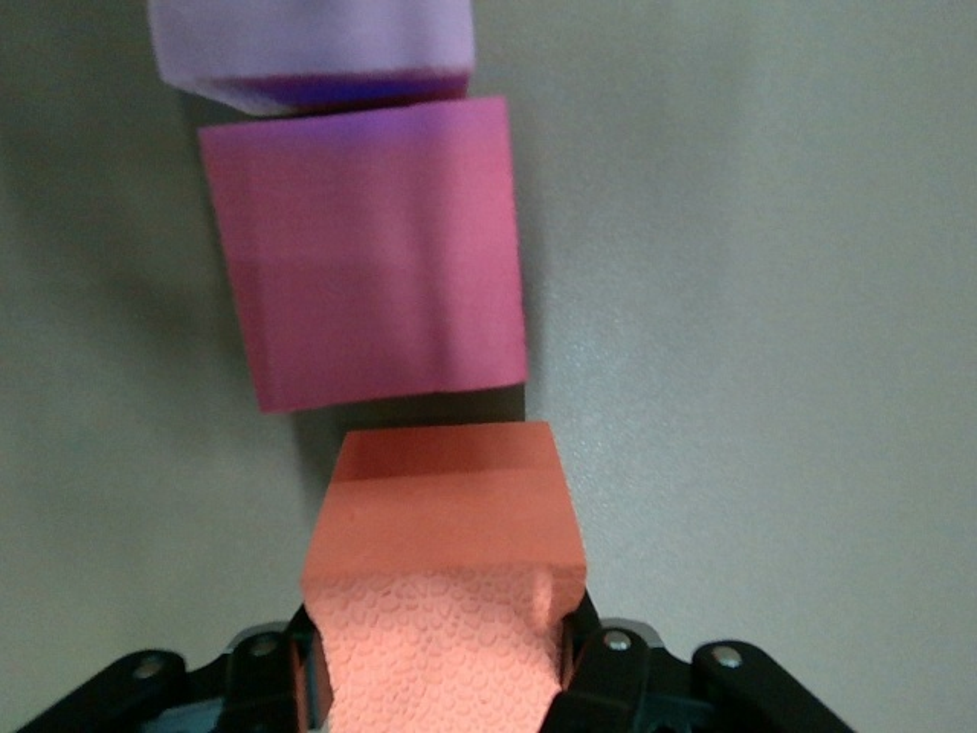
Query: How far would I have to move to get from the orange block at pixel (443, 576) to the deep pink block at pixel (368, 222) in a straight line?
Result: Around 7.2 centimetres.
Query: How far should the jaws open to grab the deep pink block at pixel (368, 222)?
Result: Around 5.8 centimetres.
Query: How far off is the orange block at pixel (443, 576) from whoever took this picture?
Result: Around 11.9 centimetres.
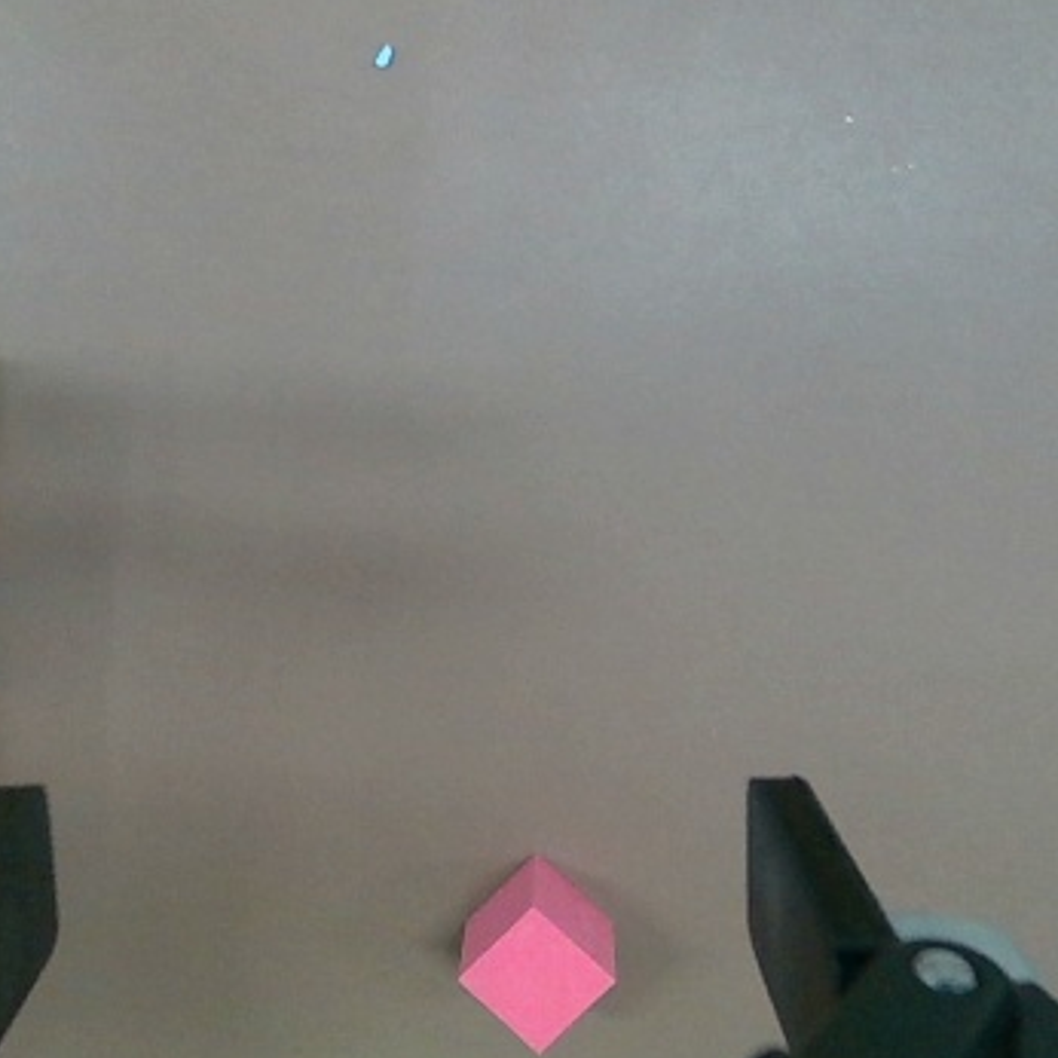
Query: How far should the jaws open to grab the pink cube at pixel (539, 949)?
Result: Around 7.7 centimetres.
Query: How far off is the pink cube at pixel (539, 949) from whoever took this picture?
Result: Around 61.7 centimetres.
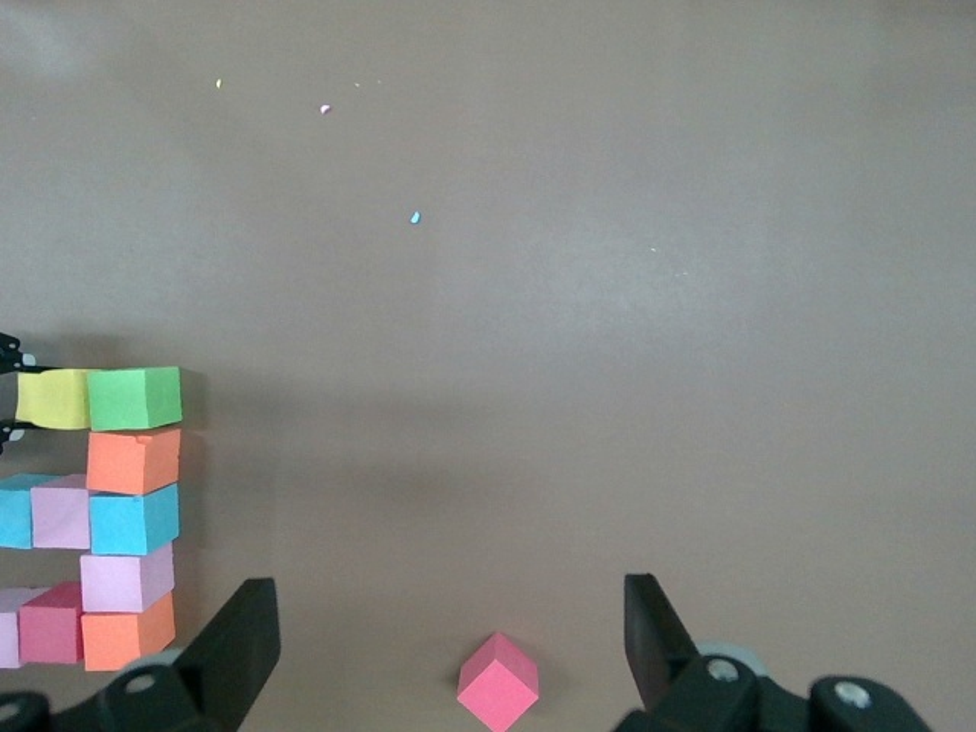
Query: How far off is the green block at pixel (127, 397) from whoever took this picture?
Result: Around 58.0 centimetres.
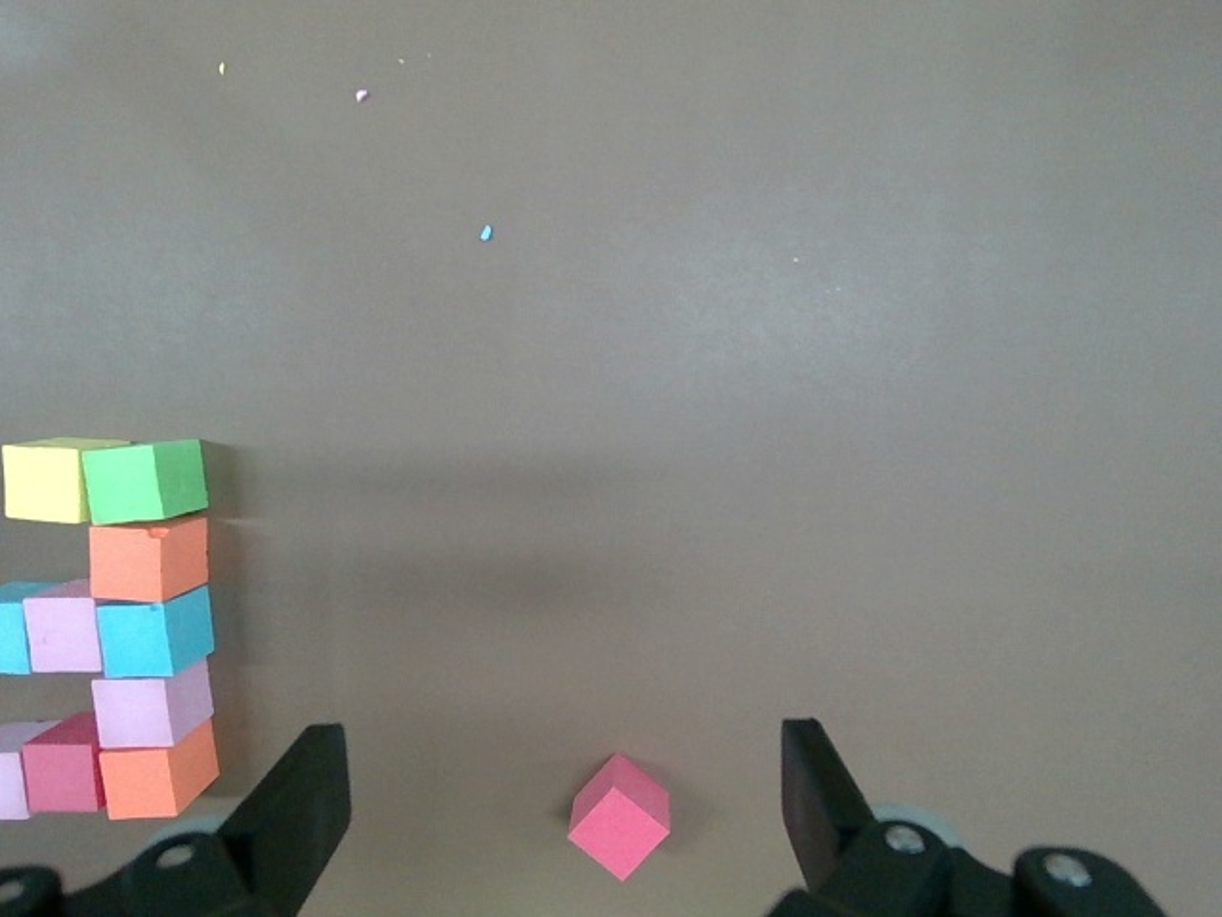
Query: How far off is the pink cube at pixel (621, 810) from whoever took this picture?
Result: Around 58.9 centimetres.
